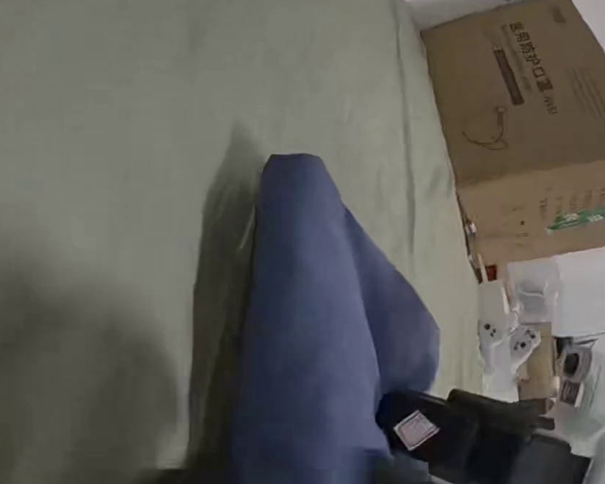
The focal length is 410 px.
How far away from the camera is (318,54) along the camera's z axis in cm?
30.6

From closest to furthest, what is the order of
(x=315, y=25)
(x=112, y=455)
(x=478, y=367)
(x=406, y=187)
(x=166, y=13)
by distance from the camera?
(x=112, y=455) < (x=166, y=13) < (x=315, y=25) < (x=406, y=187) < (x=478, y=367)

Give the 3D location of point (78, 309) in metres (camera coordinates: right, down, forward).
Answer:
(-0.062, 0.017, 0.102)

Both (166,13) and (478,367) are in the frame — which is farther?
(478,367)

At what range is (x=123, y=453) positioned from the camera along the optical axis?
0.329 feet

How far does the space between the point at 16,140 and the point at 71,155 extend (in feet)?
0.060

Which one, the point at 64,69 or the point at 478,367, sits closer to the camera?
the point at 64,69

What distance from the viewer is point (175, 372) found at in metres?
0.126

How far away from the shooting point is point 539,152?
0.837 m

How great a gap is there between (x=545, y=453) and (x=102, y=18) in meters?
0.278

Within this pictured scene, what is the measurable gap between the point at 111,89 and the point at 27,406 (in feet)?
0.339

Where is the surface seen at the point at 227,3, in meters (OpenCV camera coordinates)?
(-0.040, -0.133, 0.204)

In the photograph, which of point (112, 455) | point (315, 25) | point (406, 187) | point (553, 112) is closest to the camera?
point (112, 455)

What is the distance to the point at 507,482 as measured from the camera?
0.558 ft

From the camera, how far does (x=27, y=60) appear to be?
9.9 centimetres

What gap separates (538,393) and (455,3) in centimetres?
161.2

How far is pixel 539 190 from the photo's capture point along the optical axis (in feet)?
2.904

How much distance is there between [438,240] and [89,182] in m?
0.517

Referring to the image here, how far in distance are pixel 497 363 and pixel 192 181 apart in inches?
34.99

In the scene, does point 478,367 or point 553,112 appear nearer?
point 478,367

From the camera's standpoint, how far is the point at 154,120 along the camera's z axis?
0.469 ft

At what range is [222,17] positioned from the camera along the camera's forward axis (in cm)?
19.7

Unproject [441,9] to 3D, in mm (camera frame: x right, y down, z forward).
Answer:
(415, -710, 1088)
